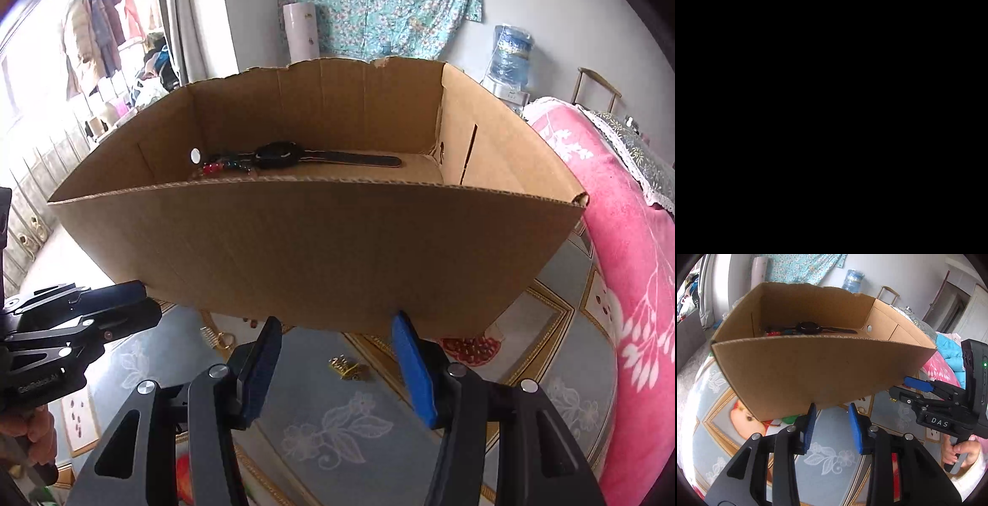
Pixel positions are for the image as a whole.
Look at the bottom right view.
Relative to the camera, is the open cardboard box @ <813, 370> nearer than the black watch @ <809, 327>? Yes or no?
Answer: yes
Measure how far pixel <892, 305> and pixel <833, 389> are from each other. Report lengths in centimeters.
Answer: approximately 239.7 cm
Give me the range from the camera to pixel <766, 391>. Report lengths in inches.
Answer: approximately 2.9 in
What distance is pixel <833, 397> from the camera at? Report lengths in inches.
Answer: approximately 5.0 in
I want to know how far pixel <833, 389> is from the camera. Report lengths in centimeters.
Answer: approximately 11.0 cm
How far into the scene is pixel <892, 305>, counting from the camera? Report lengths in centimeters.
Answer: approximately 172.3 cm
